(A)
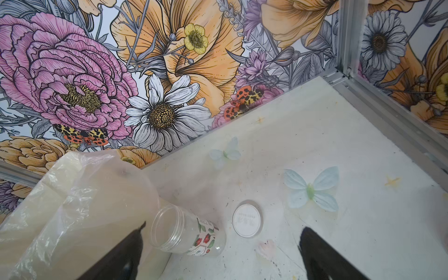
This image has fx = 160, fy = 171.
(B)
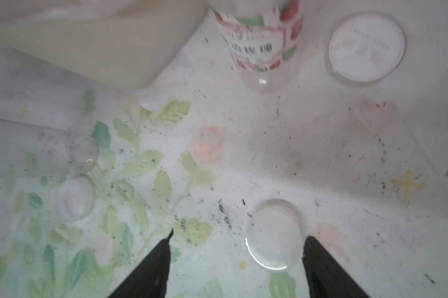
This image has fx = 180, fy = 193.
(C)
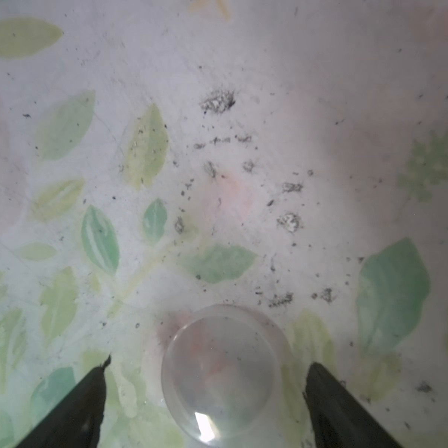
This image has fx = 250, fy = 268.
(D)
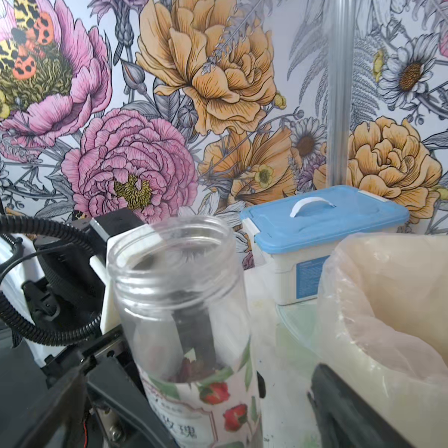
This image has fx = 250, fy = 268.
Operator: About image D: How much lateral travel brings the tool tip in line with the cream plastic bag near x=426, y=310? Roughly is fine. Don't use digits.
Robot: Two hundred ninety-eight millimetres to the right.
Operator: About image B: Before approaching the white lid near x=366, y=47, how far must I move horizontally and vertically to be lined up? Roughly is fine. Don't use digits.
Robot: One hundred twenty-four millimetres to the right, then eighty-six millimetres up.
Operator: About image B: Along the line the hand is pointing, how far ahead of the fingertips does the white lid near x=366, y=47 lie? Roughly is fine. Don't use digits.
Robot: One hundred thirty-three millimetres.
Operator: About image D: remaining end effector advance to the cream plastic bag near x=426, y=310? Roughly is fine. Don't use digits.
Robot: One hundred ninety-one millimetres.
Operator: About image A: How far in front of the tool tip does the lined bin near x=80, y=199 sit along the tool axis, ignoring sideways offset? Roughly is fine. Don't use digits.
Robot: Ninety-eight millimetres.
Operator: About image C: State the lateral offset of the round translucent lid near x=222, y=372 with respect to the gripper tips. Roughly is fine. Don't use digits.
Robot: Eight millimetres to the right.
